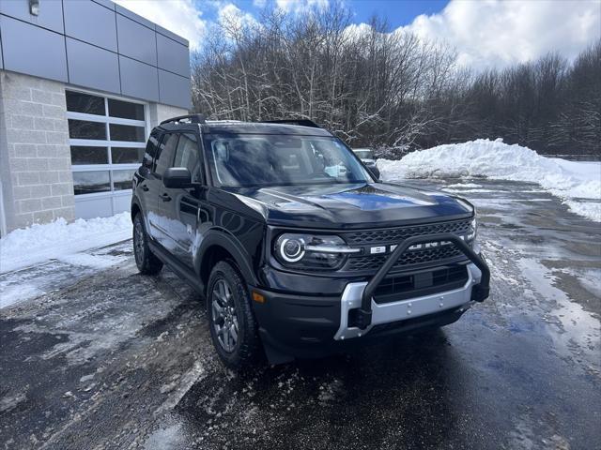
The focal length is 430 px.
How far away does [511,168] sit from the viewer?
26.4 meters

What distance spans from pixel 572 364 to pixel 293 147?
10.2 ft

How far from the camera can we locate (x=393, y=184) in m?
4.27

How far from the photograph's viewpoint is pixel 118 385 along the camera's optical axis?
3180mm

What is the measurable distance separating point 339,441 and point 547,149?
188ft

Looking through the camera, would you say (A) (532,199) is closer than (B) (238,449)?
No

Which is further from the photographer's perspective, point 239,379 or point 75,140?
point 75,140

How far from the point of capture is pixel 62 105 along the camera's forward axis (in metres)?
9.09

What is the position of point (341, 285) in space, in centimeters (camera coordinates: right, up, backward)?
(25, -37, -264)

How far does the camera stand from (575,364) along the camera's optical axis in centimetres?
348

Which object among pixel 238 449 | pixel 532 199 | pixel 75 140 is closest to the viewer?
pixel 238 449

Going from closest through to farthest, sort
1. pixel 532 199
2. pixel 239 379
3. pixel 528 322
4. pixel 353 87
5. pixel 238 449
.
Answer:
pixel 238 449 < pixel 239 379 < pixel 528 322 < pixel 532 199 < pixel 353 87

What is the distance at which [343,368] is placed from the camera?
3.39m

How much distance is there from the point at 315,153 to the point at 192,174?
127 cm

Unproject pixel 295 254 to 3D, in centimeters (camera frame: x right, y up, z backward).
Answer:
(-3, -19, -273)

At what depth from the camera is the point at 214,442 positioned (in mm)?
2547

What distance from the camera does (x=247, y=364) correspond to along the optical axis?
10.3 feet

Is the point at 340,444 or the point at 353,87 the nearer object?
the point at 340,444

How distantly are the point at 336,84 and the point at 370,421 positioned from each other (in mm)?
38842

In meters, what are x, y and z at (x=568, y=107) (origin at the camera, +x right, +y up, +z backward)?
(31.49, 13.84, -50.16)

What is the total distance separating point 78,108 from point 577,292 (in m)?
10.4

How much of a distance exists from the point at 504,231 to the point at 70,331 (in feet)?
27.8

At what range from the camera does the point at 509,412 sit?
9.25ft
